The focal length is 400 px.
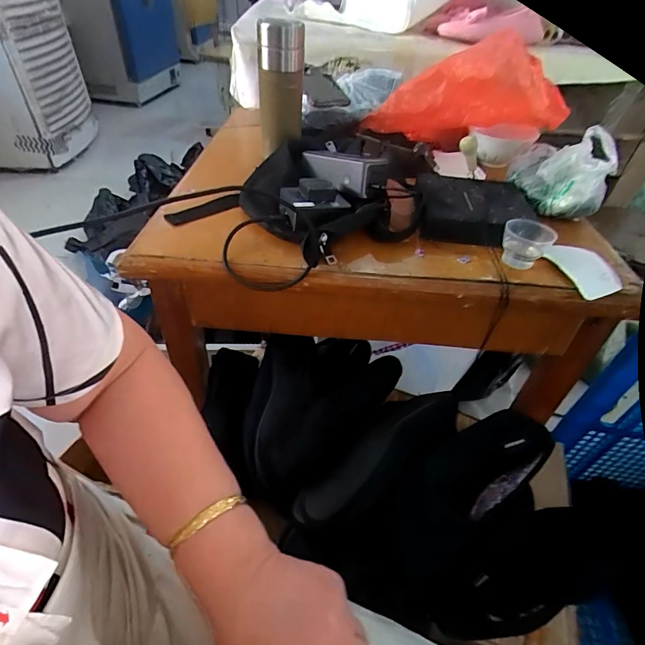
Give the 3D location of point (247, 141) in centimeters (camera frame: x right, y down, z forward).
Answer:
(-14.7, -35.3, 78.1)

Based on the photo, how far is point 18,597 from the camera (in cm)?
17.8

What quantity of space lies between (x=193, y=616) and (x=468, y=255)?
46.0cm

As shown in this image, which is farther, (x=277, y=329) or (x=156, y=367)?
(x=277, y=329)

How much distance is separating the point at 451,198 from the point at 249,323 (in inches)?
12.47

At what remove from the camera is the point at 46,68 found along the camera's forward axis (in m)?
1.818

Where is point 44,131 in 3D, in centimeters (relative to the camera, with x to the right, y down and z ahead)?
(-121.8, -83.7, 175.1)

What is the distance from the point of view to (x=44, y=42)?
1.762 metres

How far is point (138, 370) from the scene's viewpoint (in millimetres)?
305

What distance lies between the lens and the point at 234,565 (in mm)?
262

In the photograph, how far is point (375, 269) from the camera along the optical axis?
0.465 m

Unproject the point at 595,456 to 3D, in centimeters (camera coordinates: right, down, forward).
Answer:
(52.0, 25.5, 76.3)

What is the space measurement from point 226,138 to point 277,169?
0.858ft

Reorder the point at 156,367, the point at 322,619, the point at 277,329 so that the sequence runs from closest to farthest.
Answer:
the point at 322,619, the point at 156,367, the point at 277,329

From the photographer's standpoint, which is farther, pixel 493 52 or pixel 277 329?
pixel 493 52

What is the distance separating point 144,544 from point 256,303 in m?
0.265

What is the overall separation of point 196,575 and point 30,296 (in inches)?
7.94

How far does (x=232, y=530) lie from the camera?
0.911ft

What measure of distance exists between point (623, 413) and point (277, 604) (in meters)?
0.693

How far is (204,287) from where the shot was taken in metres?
0.460

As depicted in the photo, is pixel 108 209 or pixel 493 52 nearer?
pixel 493 52

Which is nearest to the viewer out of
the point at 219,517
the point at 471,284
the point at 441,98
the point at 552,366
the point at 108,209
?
the point at 219,517

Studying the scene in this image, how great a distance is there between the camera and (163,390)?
30.3cm
